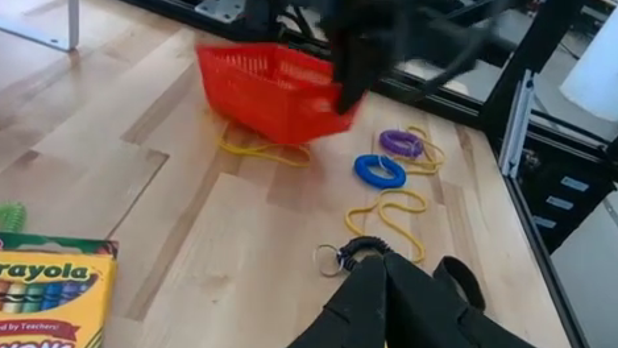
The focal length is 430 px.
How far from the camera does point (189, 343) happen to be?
24.5cm

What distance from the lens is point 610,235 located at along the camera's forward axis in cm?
220.5

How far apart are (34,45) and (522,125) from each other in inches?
22.27

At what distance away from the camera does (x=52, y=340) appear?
214 millimetres

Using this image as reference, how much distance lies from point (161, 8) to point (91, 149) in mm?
311

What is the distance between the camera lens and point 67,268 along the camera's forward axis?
243 millimetres

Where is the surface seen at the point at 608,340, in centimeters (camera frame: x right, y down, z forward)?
(117.8, 65.6, 154.5)

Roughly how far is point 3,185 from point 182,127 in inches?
5.86

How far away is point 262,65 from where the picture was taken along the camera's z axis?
19.22 inches

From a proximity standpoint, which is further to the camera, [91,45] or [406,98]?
[406,98]

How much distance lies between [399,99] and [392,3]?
311mm

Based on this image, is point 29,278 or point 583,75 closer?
point 29,278

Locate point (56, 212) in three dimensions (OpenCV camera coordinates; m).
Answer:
(-0.165, 0.026, 0.292)

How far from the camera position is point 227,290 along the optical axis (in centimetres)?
28.1

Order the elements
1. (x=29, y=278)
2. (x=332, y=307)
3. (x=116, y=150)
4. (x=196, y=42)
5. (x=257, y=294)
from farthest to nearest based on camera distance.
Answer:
(x=196, y=42) > (x=116, y=150) > (x=257, y=294) > (x=29, y=278) > (x=332, y=307)

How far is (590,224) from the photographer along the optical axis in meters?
2.236

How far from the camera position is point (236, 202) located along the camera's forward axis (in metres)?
0.350

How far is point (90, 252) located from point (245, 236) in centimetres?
10.4

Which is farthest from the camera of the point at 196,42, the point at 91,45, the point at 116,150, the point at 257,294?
the point at 196,42

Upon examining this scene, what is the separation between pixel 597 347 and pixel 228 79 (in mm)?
1774

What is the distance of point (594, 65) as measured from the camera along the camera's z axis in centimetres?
344.2

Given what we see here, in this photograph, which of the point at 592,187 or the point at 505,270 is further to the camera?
the point at 592,187

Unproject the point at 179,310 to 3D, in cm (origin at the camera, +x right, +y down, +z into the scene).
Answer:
(-7.7, 8.2, 26.0)
